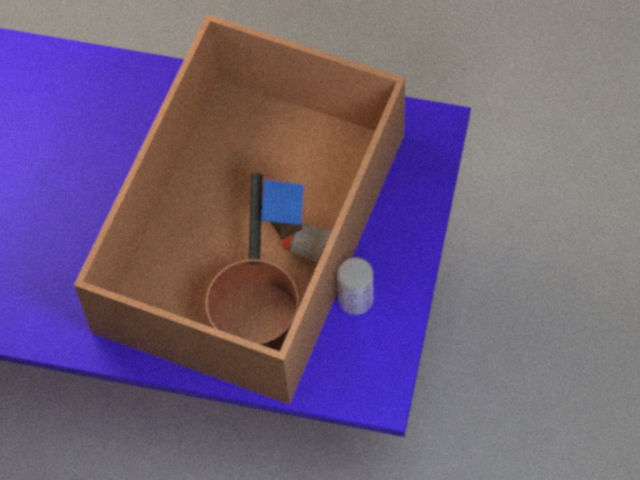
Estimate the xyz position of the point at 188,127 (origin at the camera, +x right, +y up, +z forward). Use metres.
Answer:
(-0.255, 0.218, 3.654)

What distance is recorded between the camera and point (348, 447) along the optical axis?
4078 millimetres

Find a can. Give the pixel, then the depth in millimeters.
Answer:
[355, 285], 3418 millimeters

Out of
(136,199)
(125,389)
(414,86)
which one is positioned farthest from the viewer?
(414,86)

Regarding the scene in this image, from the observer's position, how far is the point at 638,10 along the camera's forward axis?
453.1 cm

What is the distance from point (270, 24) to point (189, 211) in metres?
1.039

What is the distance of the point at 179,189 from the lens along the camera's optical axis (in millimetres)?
3648

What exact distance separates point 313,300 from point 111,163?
582mm

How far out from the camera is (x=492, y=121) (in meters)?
4.413

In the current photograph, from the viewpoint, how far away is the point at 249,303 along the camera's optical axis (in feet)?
11.598

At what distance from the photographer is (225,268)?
11.376ft

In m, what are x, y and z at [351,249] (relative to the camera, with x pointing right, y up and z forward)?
(0.059, -0.018, 3.541)

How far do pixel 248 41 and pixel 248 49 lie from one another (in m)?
0.030

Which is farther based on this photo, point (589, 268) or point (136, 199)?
point (589, 268)

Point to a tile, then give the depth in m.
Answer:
[282,202], 3.481 m

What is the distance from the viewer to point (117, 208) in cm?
339.1

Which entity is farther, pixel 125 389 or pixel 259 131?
pixel 125 389

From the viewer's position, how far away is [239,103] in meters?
3.726

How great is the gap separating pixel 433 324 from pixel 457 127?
65.0 cm
